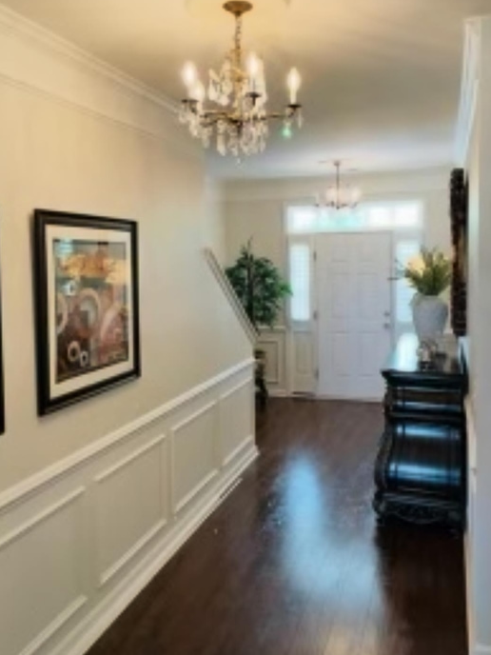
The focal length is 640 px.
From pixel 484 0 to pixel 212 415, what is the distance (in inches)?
122

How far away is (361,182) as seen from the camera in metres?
7.20

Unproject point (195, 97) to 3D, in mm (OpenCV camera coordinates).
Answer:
(-176, -808, 2201)

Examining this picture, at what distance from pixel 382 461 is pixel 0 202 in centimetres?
278

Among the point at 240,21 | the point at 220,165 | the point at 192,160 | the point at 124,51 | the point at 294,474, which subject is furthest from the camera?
the point at 220,165

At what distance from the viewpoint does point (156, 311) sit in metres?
3.61

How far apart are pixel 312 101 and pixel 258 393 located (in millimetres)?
4128

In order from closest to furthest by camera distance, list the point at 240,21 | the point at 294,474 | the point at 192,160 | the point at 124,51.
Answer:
1. the point at 240,21
2. the point at 124,51
3. the point at 192,160
4. the point at 294,474

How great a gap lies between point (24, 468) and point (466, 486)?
8.22 feet

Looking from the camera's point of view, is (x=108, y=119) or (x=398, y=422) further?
(x=398, y=422)

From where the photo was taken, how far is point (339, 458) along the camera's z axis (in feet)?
17.7

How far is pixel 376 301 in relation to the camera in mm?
7277

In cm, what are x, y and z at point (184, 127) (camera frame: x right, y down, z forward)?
(-38, -125, 391)

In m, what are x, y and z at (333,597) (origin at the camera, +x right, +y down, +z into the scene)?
(0.44, 1.35, 3.25)

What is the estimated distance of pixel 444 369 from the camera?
3.90 meters

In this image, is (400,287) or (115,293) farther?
(400,287)

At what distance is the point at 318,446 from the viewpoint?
5.73 metres

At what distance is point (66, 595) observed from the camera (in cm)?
276

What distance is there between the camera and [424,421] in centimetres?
393

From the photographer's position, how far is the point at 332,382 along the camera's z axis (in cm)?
755

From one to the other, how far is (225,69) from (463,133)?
250 centimetres

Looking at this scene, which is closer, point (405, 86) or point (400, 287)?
point (405, 86)

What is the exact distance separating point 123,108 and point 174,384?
63.7 inches
